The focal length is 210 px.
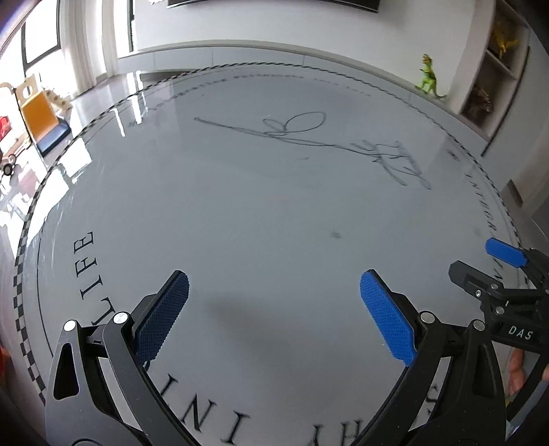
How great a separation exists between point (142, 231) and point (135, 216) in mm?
18

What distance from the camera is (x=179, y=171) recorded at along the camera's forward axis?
17.6 cm

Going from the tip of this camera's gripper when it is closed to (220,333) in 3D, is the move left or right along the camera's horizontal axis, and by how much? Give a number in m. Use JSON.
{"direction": "left", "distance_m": 0.031}

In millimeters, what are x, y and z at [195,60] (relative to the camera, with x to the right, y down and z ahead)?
(-595, -1169, 1156)

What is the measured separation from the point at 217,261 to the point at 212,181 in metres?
0.07

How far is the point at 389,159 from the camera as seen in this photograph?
22.4cm

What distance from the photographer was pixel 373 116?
30.0 cm

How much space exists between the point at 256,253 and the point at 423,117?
51.2cm

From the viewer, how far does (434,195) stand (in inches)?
7.80

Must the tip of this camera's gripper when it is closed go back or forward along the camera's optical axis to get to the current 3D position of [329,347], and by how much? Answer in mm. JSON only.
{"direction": "back", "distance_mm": 27}

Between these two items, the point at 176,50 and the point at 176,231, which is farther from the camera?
the point at 176,50

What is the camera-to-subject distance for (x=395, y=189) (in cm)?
19.1

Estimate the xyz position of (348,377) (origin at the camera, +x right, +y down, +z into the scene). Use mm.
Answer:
(42, 92, 92)

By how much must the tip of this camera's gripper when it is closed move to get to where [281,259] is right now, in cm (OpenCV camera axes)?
(0.4, -0.8, 0.5)

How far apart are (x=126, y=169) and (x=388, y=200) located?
0.858ft

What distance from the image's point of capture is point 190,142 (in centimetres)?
20.3

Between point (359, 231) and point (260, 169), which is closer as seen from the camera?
point (359, 231)

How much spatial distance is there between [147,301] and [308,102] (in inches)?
12.84

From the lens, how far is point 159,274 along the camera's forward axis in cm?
11.9

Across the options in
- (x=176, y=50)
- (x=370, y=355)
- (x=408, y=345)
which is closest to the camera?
(x=408, y=345)

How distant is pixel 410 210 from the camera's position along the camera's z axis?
0.18 m

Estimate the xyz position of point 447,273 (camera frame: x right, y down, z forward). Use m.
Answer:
(0.153, 0.049, 0.137)

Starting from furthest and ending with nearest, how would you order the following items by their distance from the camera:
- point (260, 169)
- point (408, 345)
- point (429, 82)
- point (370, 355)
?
point (429, 82), point (260, 169), point (370, 355), point (408, 345)

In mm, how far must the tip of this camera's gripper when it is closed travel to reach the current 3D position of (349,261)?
52

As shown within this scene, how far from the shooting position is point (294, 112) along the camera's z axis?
264 millimetres

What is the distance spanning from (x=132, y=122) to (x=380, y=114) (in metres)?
0.41

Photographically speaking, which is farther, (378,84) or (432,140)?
(378,84)
